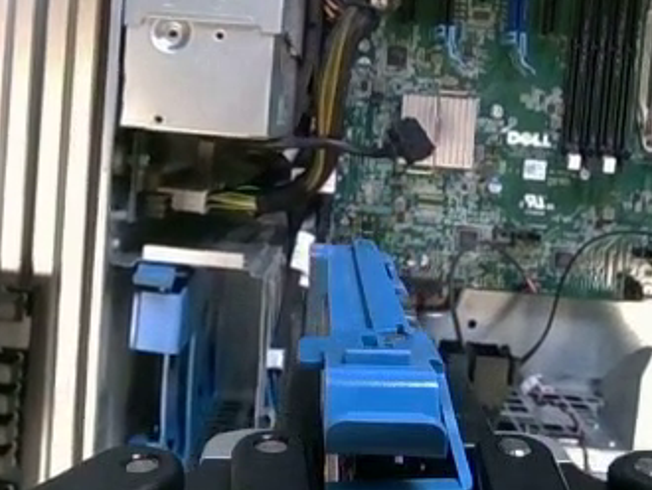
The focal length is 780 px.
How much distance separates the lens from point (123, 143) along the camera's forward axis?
34.2 cm

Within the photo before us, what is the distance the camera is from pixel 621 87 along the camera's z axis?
0.457 metres

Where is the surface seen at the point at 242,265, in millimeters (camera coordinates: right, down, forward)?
(-37, 9, 341)

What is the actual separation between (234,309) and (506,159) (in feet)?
0.618

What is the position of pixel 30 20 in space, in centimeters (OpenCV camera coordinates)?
(-19.0, -14.4, 48.4)

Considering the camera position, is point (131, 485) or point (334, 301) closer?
point (131, 485)

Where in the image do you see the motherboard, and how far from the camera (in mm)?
[554,89], 463 mm

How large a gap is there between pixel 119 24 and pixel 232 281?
200 mm

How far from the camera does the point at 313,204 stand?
16.76 inches

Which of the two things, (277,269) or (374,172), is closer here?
(277,269)

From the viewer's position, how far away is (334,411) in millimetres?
117

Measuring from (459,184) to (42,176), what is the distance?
0.266 meters

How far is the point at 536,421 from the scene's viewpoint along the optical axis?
43.9cm

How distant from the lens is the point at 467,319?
1.616ft

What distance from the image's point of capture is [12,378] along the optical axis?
484 millimetres

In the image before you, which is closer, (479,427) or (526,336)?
(479,427)

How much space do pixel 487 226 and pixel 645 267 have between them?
0.324 feet

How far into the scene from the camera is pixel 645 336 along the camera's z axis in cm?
49.7
